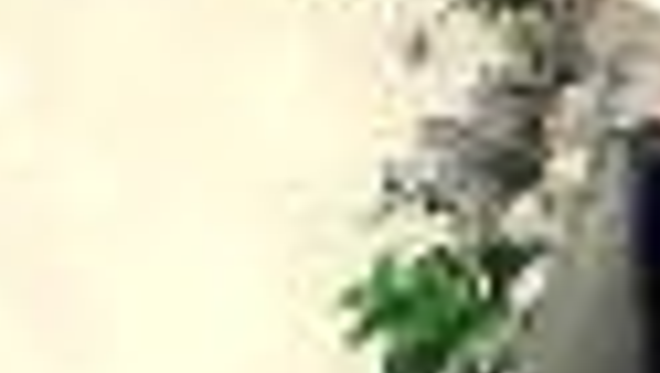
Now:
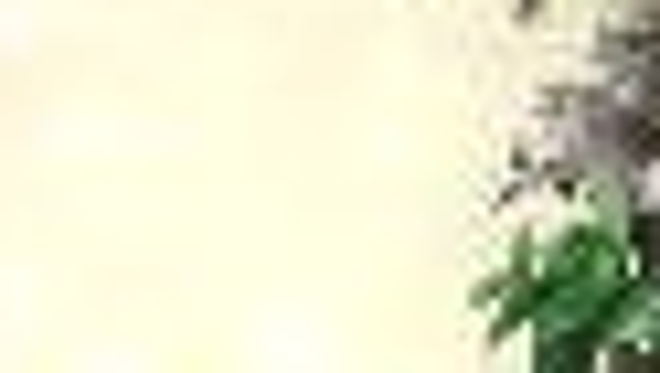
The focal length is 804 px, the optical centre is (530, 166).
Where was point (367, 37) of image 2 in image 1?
[266, 47]
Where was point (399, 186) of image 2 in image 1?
[278, 189]
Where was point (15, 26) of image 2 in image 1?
out of view
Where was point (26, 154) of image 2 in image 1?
out of view
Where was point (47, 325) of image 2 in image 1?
out of view
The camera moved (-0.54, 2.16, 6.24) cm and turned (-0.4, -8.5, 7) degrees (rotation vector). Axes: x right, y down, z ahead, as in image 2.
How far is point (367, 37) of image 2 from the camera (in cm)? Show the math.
Match in image 1: (266, 47)
Lens distortion: too large to triangulate
Depth by eye: about 69.9 cm
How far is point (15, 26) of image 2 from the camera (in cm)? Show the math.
Match in image 1: out of view, so can't triangulate
Depth by eye: about 71.1 cm
